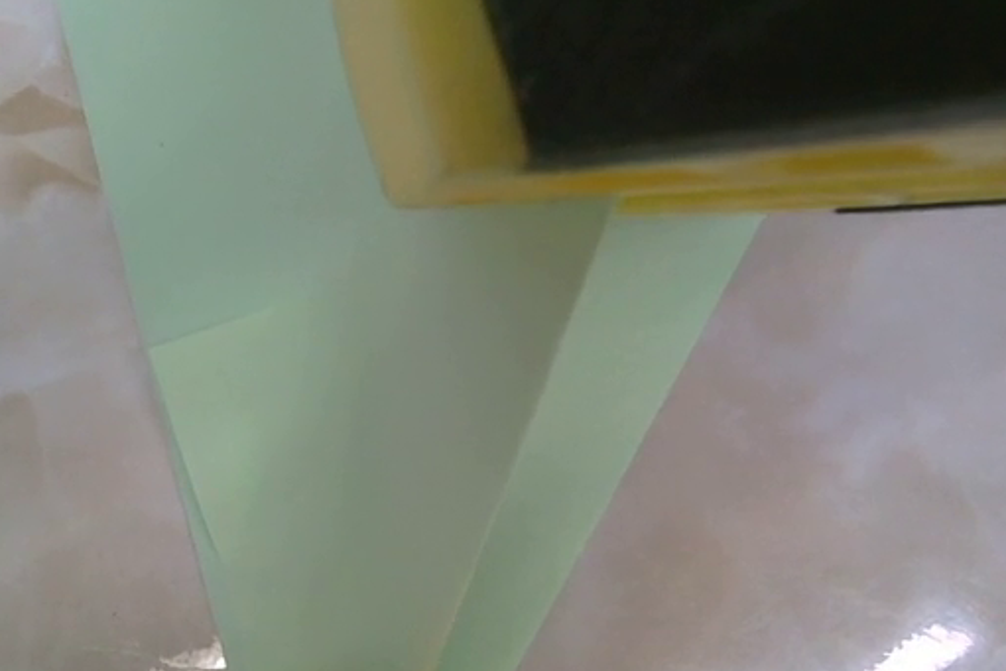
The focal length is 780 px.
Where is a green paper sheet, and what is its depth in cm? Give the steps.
Pixel: (408, 396)
Edges: (154, 364), (718, 220)
Apparent size = √((718 - 154)² + (364 - 220)²) = 582 px
Physical size ≈ 8.9 cm
Depth = focal length · physical size / apparent size = 780 · 8.9 / 582 = 11.9 cm
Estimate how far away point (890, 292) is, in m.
0.118
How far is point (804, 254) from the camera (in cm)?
11.8
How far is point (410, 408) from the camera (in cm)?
11.7
